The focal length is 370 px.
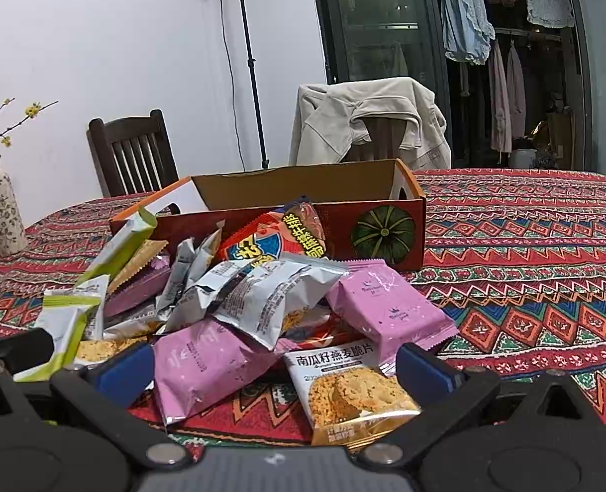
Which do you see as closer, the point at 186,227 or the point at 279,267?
the point at 279,267

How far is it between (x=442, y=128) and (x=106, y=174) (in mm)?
1126

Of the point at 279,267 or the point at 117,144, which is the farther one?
the point at 117,144

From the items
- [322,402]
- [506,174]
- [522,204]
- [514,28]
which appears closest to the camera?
[322,402]

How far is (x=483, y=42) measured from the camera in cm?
210.7

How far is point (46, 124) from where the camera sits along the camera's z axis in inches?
30.07

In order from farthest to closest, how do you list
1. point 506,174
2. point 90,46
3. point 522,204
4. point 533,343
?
point 90,46
point 506,174
point 522,204
point 533,343

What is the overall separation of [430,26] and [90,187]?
6.320ft

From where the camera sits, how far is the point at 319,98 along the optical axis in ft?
4.08

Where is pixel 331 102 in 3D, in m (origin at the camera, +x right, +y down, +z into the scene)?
(0.106, -0.507, 1.239)

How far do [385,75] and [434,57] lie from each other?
0.32 meters

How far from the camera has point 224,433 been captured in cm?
18.3

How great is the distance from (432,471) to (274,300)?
171 mm

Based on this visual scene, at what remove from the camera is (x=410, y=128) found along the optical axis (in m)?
1.20

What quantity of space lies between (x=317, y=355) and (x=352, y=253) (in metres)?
0.14

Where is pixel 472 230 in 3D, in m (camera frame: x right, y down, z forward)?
(0.211, -0.020, 0.424)

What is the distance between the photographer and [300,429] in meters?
0.18

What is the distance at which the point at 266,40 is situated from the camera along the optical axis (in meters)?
1.78

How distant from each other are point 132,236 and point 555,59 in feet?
13.67

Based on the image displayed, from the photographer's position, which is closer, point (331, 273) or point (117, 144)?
point (331, 273)

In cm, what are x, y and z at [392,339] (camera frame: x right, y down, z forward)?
(5.3, 5.4, 20.8)

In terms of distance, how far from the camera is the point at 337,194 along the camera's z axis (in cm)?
55.0

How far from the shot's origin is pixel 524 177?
661mm
